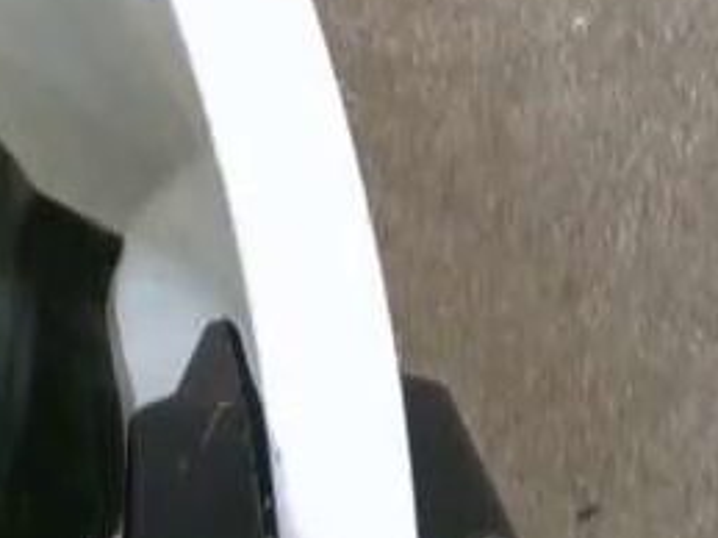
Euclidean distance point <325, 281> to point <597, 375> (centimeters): 26.7
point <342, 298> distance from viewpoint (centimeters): 10.2
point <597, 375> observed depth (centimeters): 35.3
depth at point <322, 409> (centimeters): 10.0
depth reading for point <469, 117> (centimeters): 37.2
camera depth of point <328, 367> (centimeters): 10.1
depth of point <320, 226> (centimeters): 10.3
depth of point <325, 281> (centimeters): 10.2
